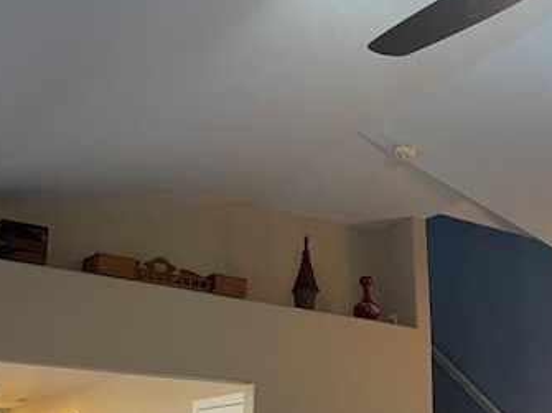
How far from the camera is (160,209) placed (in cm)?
469

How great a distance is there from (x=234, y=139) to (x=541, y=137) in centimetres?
153

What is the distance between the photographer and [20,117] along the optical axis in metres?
2.94

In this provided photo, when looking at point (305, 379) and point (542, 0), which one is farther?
point (305, 379)

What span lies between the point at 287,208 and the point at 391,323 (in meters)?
1.05

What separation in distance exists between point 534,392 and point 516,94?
2.91 meters

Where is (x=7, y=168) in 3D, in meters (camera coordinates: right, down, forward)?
(-1.24, -0.17, 3.55)

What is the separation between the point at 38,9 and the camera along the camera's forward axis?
223cm

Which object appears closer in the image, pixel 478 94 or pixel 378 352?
pixel 478 94

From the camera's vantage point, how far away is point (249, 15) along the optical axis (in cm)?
262

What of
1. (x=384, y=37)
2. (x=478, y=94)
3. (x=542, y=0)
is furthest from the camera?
(x=478, y=94)

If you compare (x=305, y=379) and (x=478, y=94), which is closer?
(x=478, y=94)

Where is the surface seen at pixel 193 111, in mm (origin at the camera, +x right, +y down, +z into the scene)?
(-344, -395, 3256)

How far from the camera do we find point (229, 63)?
2.92 meters

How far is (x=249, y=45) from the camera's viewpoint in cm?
282

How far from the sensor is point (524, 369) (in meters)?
5.82

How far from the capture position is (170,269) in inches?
173

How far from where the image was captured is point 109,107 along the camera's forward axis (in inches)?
120

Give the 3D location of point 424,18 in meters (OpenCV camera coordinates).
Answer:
(0.34, -0.43, 1.85)

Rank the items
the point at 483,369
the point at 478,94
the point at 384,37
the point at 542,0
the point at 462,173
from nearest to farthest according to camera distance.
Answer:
the point at 384,37, the point at 542,0, the point at 478,94, the point at 462,173, the point at 483,369

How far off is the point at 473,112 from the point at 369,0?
1.33 m

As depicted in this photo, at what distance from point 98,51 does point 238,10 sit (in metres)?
0.48

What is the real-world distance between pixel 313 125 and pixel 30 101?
56.3 inches
